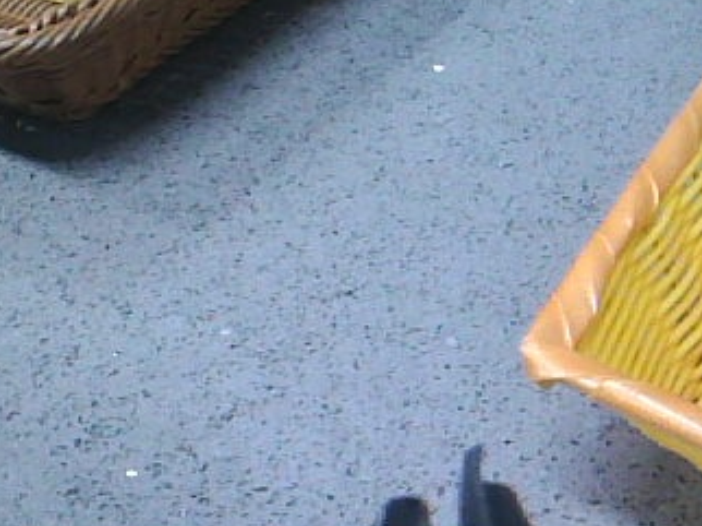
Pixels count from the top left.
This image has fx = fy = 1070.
[INFO] nearer item, the yellow basket at [615, 276] vs the spot at [9, 263]: the yellow basket at [615, 276]
[INFO] farther object (the spot at [16, 446] | the spot at [158, 199]): the spot at [158, 199]
[INFO] the grey stone table at [269, 287] range from camera: 39.9 cm
